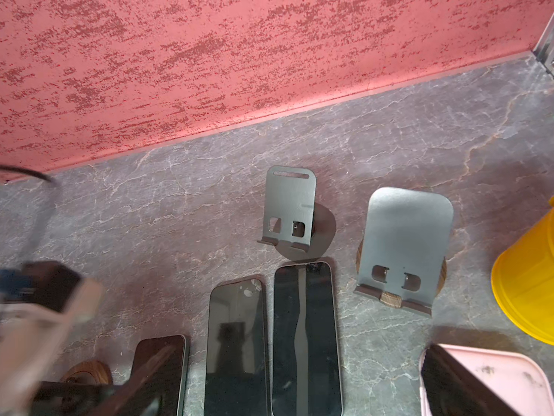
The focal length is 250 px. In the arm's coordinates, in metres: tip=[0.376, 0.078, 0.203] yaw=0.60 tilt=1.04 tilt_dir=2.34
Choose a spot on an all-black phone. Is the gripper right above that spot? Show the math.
All-black phone: at (305, 352)
Going straight down, the gripper lands at: (349, 375)
Gap right in the image ≈ -0.042 m
Gap up in the image ≈ 0.019 m
Image right, in the arm's axes = (cos(yaw), sin(yaw)) = (cos(0.60), sin(0.60)) = (0.825, 0.565)
Image up, in the arm's axes = (-sin(yaw), cos(yaw)) = (-0.565, 0.825)
Move = gap right * image right + gap up * image up = -0.042 * (0.825, 0.565) + 0.019 * (-0.565, 0.825) = (-0.045, -0.008) m
New position = tip + move = (0.376, 0.078) + (-0.045, -0.008) = (0.331, 0.070) m
Distance to move = sqrt((-0.045)^2 + (-0.008)^2) = 0.046 m
Lined up (within 0.02 m)? 0.046 >= 0.02, so no
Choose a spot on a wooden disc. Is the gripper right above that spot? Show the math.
Wooden disc: at (392, 300)
Going straight down, the gripper lands at: (349, 375)
Gap right in the image ≈ 0.051 m
Gap up in the image ≈ 0.056 m
Image right, in the arm's axes = (cos(yaw), sin(yaw)) = (cos(0.60), sin(0.60)) = (0.825, 0.565)
Image up, in the arm's axes = (-sin(yaw), cos(yaw)) = (-0.565, 0.825)
Move = gap right * image right + gap up * image up = 0.051 * (0.825, 0.565) + 0.056 * (-0.565, 0.825) = (0.010, 0.075) m
New position = tip + move = (0.376, 0.078) + (0.010, 0.075) = (0.386, 0.153) m
Distance to move = sqrt(0.010^2 + 0.075^2) = 0.076 m
Lined up (within 0.02 m)? 0.076 >= 0.02, so no
